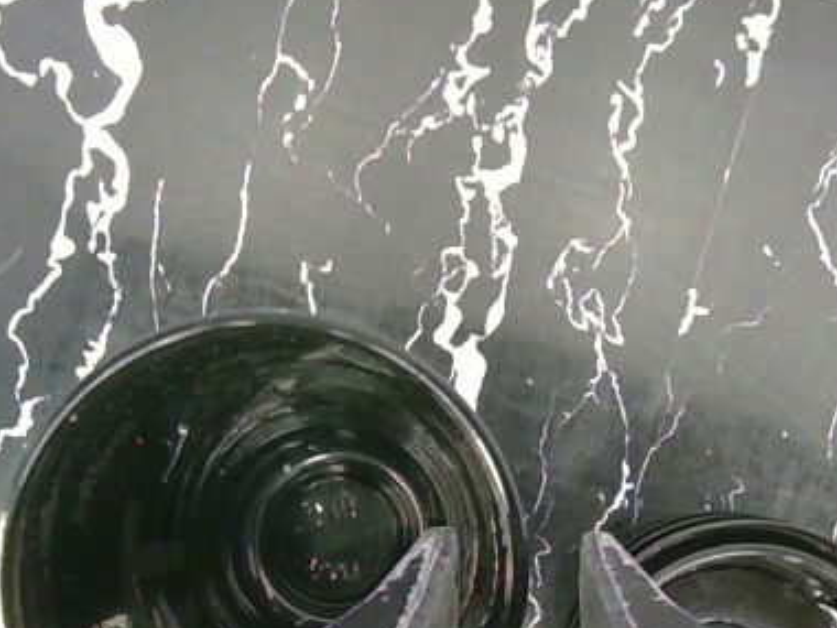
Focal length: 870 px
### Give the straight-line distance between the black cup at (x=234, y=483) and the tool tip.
about 102 mm

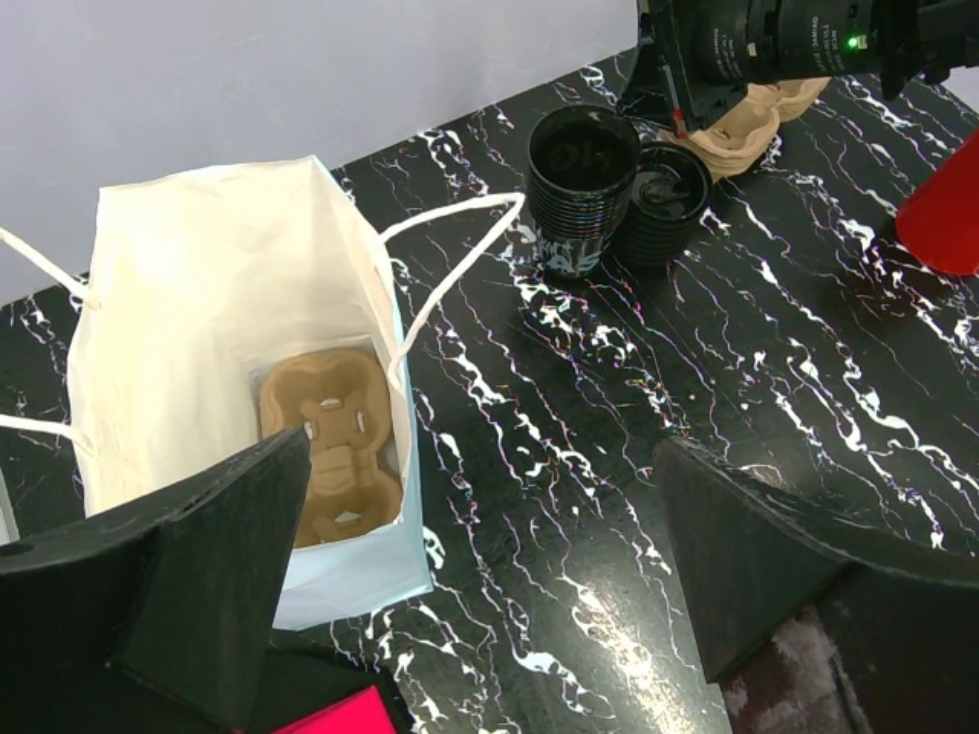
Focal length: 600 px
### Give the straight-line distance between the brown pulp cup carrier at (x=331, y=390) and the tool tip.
about 405 mm

